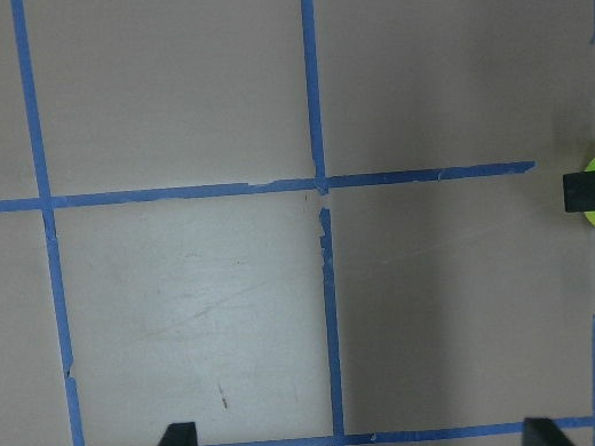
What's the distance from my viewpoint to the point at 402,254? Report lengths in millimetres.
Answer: Depth: 465 mm.
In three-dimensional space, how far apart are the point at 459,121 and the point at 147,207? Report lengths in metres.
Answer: Roughly 0.279 m.
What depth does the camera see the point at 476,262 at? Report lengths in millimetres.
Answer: About 464 mm.
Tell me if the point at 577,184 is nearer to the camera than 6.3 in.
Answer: No
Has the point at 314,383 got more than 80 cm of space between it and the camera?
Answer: No
